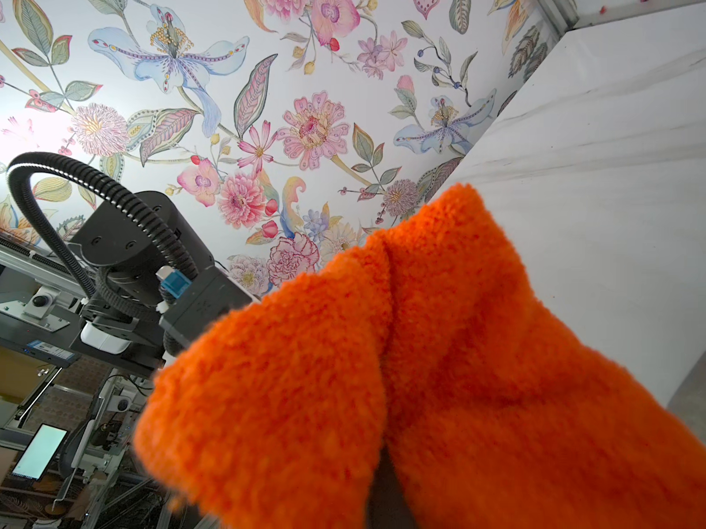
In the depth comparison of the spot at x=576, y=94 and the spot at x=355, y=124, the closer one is the spot at x=576, y=94.
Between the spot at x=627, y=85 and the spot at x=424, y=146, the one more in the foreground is the spot at x=627, y=85.
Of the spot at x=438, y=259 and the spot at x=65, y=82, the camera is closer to the spot at x=438, y=259.
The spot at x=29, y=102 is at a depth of 49 cm.
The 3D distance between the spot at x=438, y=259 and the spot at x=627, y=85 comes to 56 cm.
